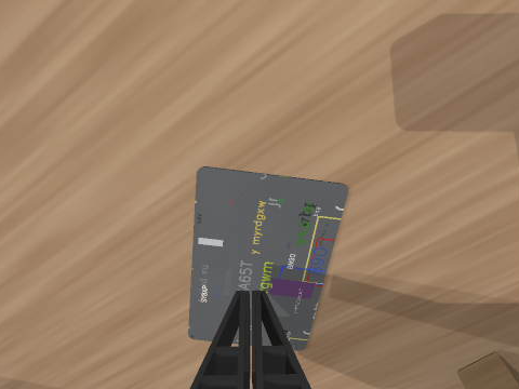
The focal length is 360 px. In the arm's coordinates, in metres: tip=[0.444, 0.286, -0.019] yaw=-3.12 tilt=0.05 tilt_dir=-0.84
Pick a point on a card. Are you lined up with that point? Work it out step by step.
Card: pixel (261, 247)
Where the gripper would land: (252, 268)
Error right in the picture ≈ 0.004 m
Error up in the picture ≈ 0.010 m
Picture right, in the arm's axes = (cos(yaw), sin(yaw)) = (cos(-3.12), sin(-3.12)) = (-1.000, -0.022)
Picture up, in the arm's axes = (-sin(yaw), cos(yaw)) = (0.022, -1.000)
Move = error right * picture right + error up * picture up = 0.004 * (-1.000, -0.022) + 0.010 * (0.022, -1.000) = (-0.004, -0.010) m
Target = tip + move = (0.444, 0.286) + (-0.004, -0.010) = (0.440, 0.276) m
Distance to move = sqrt((-0.004)^2 + (-0.010)^2) = 0.011 m
Lined up (within 0.02 m)? 0.011 < 0.02, so yes
